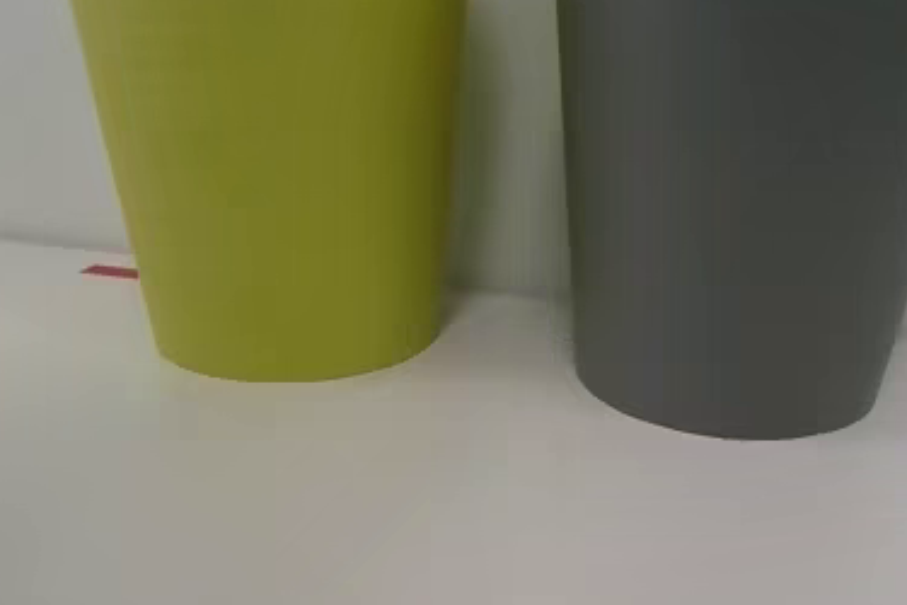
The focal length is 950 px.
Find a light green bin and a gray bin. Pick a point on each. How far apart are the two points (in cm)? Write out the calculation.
Light green bin: pixel (279, 93), depth ≈ 40.5 cm
Gray bin: pixel (763, 119), depth ≈ 36.5 cm
Gap across the image ≈ 20.0 cm
Depth gap = 40.5 − 36.5 = 4.0 cm
Total distance = √(gap across the image² + depth gap²) = √(20.0² + 4.0²) = 20.4 cm
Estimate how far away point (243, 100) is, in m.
0.404
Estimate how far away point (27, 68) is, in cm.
61.7
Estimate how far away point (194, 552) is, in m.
0.339
